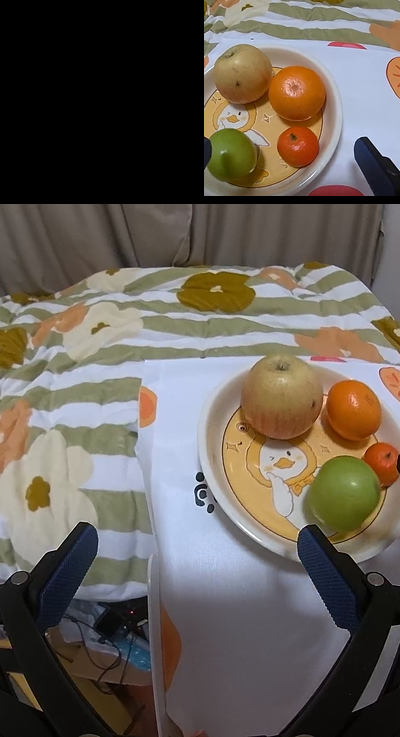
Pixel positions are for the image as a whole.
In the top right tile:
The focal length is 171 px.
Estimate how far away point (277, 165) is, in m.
0.163
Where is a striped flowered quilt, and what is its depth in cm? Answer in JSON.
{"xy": [308, 17], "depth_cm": 61.9}
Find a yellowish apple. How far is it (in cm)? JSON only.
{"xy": [243, 77], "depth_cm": 17.4}
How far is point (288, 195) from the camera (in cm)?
12.0
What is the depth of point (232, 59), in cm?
17.7
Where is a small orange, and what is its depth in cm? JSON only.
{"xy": [297, 145], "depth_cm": 14.1}
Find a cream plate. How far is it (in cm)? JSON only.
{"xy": [333, 100], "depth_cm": 16.2}
